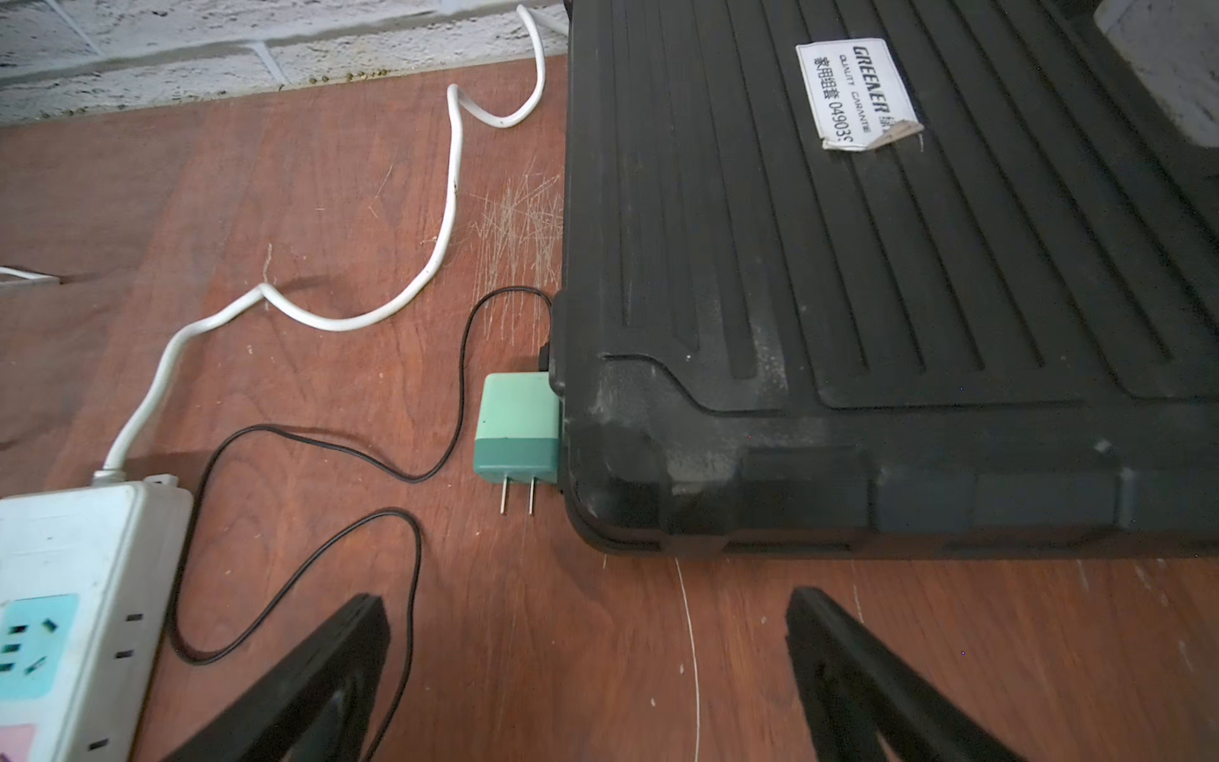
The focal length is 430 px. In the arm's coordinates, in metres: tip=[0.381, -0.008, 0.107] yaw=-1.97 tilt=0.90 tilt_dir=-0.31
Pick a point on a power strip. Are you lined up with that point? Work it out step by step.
Power strip: at (91, 546)
Going straight down, the gripper lands at: (621, 607)
Gap right in the picture ≈ -0.225 m
Gap up in the picture ≈ 0.019 m
Picture right, in the arm's axes = (cos(yaw), sin(yaw)) = (cos(-1.97), sin(-1.97)) = (-0.389, -0.921)
Picture up, in the arm's axes = (-sin(yaw), cos(yaw)) = (0.921, -0.389)
Move = gap right × picture right + gap up × picture up = -0.225 × (-0.389, -0.921) + 0.019 × (0.921, -0.389) = (0.105, 0.200) m
Goal = tip + move = (0.381, -0.008) + (0.105, 0.200) = (0.486, 0.192) m
Distance to move = √(0.105² + 0.200²) = 0.226 m
Lined up (within 0.02 m)? 0.226 ≥ 0.02, so no
